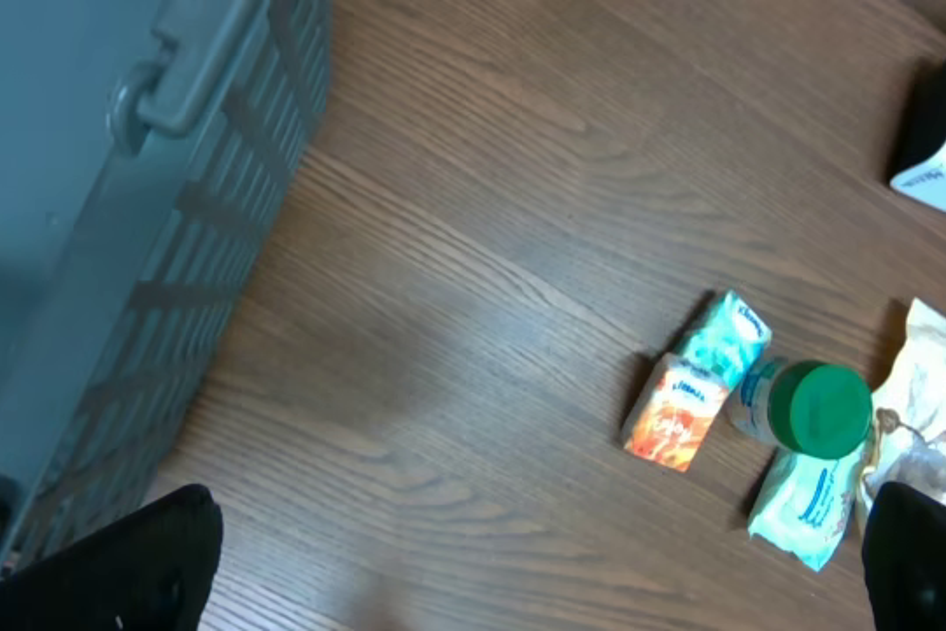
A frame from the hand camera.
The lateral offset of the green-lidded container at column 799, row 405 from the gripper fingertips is 18 cm right.
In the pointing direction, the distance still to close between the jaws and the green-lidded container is 24 cm.
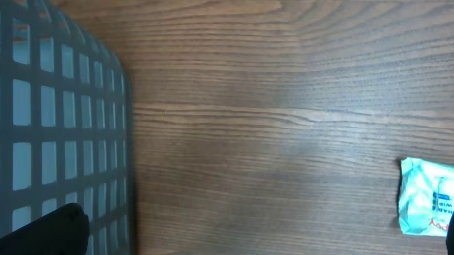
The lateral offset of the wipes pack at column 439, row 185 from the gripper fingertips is 18 cm right.
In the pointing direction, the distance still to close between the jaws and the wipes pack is 18 cm.
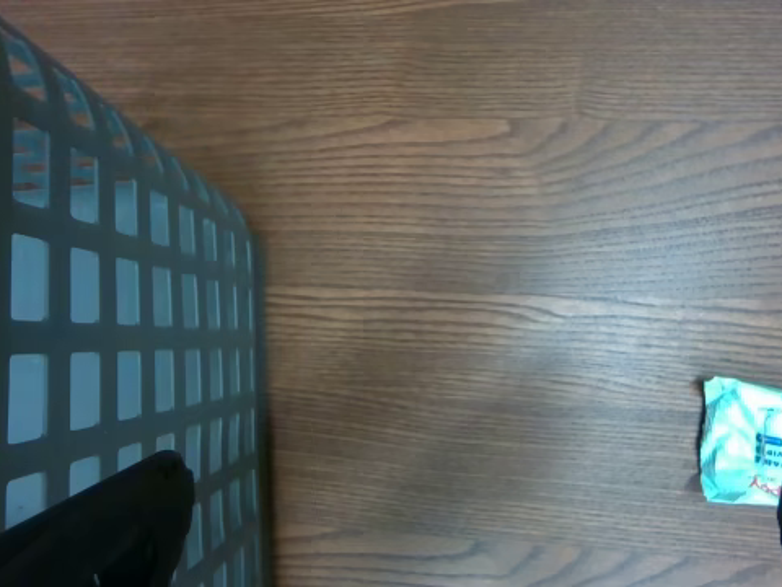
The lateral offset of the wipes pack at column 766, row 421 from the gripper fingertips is 18 cm right.
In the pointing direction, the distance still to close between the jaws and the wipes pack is 18 cm.
